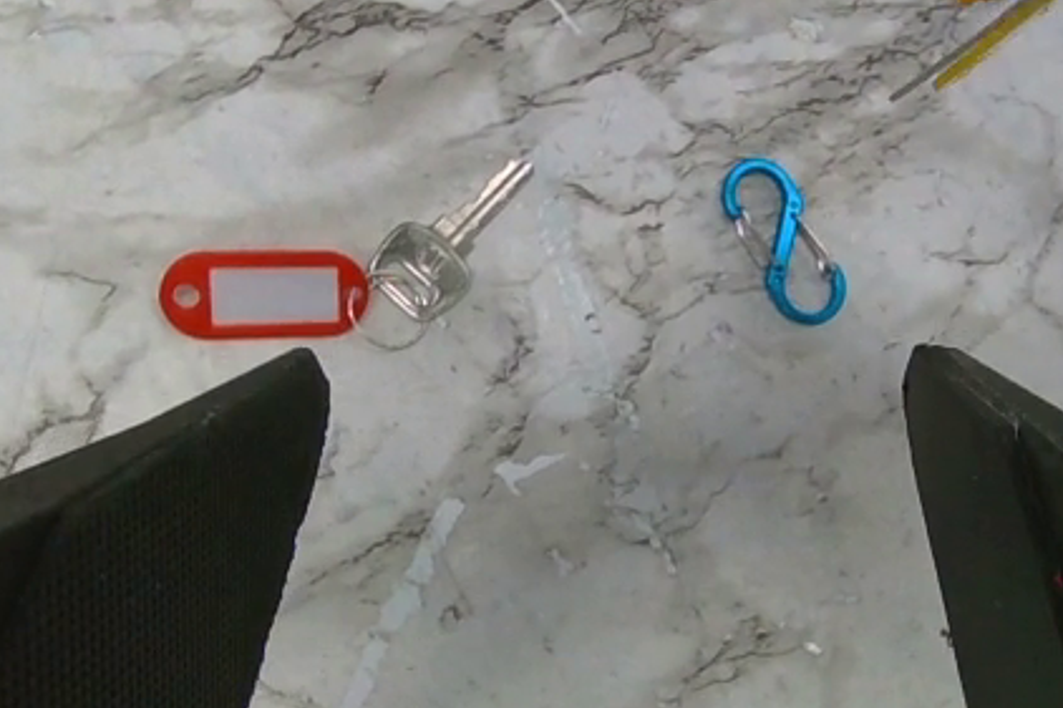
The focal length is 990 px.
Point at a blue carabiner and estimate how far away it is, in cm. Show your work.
Location: (792, 228)
Endpoints: (741, 161), (826, 321)
Size in the image = √((826 − 741)² + (321 − 161)²) = 181 px
True size ≈ 5.2 cm
Distance = focal length × true size / size in the image = 990 × 5.2 / 181 = 28.4 cm
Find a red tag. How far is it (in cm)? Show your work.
Location: (220, 296)
Endpoints: (159, 294), (369, 294)
Size in the image = 369 − 159 = 210 px
True size ≈ 4.9 cm
Distance = focal length × true size / size in the image = 990 × 4.9 / 210 = 23.1 cm
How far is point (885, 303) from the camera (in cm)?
29.6
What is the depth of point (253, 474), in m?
0.120
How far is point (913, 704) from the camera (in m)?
0.273
